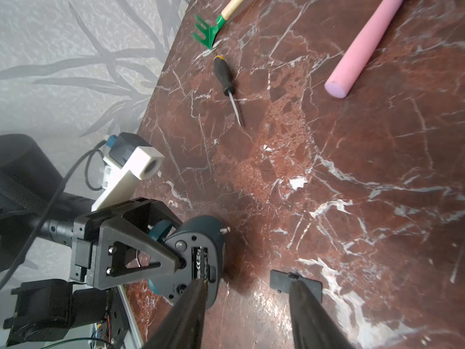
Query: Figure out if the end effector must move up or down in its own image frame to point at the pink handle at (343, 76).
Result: Up.
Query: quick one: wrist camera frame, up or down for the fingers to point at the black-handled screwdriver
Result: Up.
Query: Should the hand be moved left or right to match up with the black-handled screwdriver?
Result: Left.
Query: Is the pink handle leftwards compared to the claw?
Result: No.
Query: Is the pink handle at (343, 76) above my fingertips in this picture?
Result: Yes.
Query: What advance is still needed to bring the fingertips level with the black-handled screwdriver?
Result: 32.6 cm.
